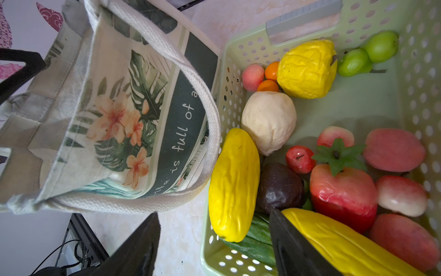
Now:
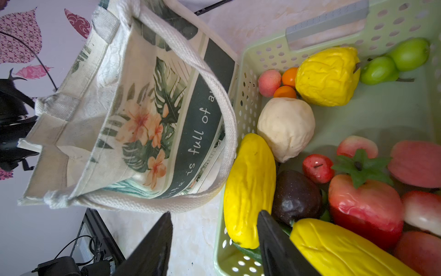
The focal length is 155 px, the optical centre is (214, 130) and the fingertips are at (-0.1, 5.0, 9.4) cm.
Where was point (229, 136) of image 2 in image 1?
[213, 132]
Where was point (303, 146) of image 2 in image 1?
[285, 138]
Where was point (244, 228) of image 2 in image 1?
[229, 222]
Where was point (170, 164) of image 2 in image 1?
[153, 162]
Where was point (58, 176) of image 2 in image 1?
[29, 181]
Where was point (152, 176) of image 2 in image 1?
[132, 175]
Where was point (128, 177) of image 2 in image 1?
[104, 177]
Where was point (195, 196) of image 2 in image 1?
[177, 194]
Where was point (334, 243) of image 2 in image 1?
[314, 230]
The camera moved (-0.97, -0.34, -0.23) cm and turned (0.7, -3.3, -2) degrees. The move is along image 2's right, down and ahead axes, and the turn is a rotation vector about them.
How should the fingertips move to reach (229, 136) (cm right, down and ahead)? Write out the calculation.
Match in image 1: (213, 132)
Lens distortion: small
With the camera's turn undone = (213, 132) rotated by (-0.7, 3.3, 2) degrees = (222, 134)
Disparity in x = 222 − 229 = -7 px, too small to triangulate
Depth by eye ≈ 18.8 cm
Right of the camera = (x − centre x) × depth ÷ focal length = (229 − 214) × 18.8 ÷ 155 = 1.8 cm
Down from the camera = (y − centre y) × depth ÷ focal length = (136 − 130) × 18.8 ÷ 155 = 0.7 cm
From the fingertips = (right, down, depth) − fingertips = (1.8, 0.7, 18.8) − (-0.1, 5.0, 9.4) = (1.9, -4.3, 9.4) cm
If I closed now, would that point be between the fingertips? no
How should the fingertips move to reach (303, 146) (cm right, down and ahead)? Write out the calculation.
Match in image 1: (285, 138)
Lens distortion: small
With the camera's turn undone = (285, 138) rotated by (-0.7, 3.3, 2) degrees = (296, 143)
Disparity in x = 296 − 303 = -7 px, too small to triangulate
Depth by eye ≈ 20.0 cm
Right of the camera ≈ 11.5 cm
Down from the camera ≈ 1.9 cm
From the fingertips = (right, down, depth) − fingertips = (11.5, 1.9, 20.0) − (-0.1, 5.0, 9.4) = (11.6, -3.1, 10.6) cm
If I closed now, would that point be between the fingertips? no
